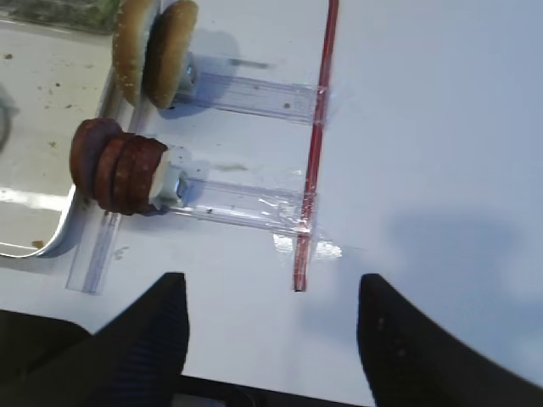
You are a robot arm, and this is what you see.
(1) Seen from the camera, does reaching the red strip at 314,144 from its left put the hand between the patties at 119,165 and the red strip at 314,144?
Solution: Yes.
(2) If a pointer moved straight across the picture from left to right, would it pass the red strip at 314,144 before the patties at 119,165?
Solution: No.
